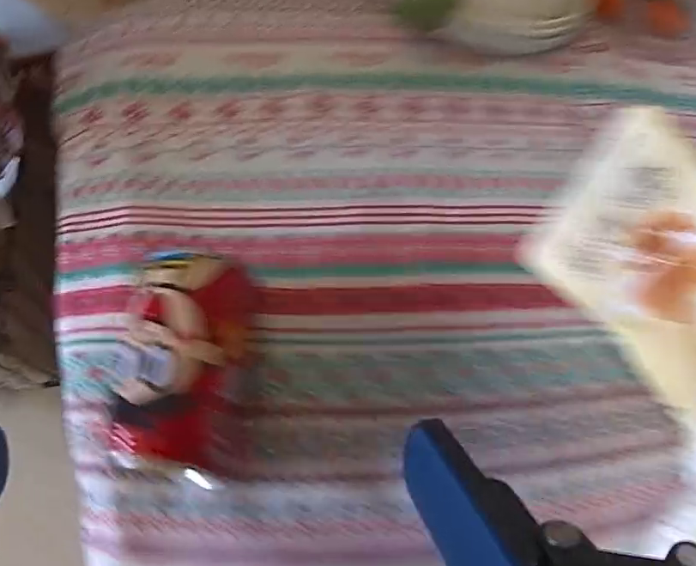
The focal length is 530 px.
Query: The point at (184, 362) or the striped tablecloth at (354, 189), farther from camera?
Result: The striped tablecloth
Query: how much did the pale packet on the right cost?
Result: can't tell from the photo
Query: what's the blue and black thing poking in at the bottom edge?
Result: looks like a gripper finger
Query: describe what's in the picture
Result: A blurry top-down view of a table with a striped patterned cloth, a shiny red package on the left, a pale packet with an orange print on the right, and a blue and black gripper finger at the bottom.
